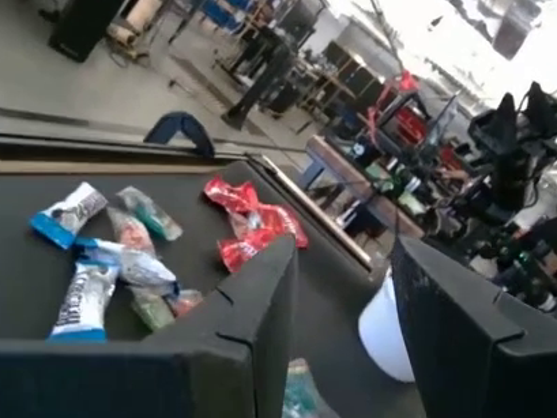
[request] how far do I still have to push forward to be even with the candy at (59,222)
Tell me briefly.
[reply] Roughly 21.7 cm.
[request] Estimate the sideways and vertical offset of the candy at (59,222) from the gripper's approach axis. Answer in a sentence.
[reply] The gripper should go 20.8 cm to the left and 9.4 cm down.
